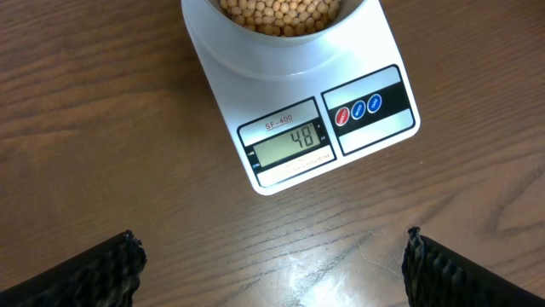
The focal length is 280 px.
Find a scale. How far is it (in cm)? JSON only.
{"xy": [315, 98], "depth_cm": 22.2}
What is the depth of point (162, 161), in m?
0.238
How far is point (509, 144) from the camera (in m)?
0.249
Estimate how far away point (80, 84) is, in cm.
23.4
